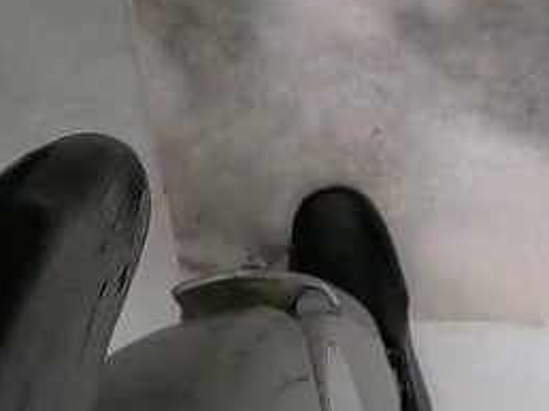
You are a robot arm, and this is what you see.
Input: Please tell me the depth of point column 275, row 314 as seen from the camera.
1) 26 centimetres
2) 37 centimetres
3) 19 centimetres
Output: 1)
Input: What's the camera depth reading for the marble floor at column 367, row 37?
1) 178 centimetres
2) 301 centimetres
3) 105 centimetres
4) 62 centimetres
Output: 4)
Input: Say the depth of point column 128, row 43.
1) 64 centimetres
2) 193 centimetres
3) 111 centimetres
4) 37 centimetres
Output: 1)
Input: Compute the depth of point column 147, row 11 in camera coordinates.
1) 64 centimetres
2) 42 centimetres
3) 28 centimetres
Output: 1)
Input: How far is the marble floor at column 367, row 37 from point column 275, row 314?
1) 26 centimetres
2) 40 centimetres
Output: 2)
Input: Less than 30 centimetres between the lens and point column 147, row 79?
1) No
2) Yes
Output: 1)
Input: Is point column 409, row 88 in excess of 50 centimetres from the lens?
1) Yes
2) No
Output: 1)
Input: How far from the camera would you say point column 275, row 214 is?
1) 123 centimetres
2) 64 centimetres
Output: 2)
